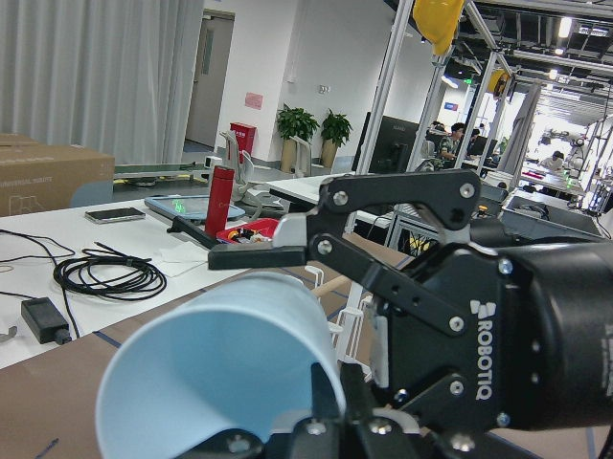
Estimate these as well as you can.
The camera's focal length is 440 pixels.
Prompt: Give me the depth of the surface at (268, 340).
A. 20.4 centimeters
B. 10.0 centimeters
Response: A

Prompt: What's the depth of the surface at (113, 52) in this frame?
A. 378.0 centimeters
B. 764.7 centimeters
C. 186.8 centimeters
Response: A

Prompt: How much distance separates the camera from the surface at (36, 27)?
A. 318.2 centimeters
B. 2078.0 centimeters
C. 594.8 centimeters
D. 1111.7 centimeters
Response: A

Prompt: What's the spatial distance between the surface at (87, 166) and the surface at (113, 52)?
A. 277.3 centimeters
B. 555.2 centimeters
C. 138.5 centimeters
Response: C

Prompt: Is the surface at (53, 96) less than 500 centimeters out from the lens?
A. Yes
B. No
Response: A

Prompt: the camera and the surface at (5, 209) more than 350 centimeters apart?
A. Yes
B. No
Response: B

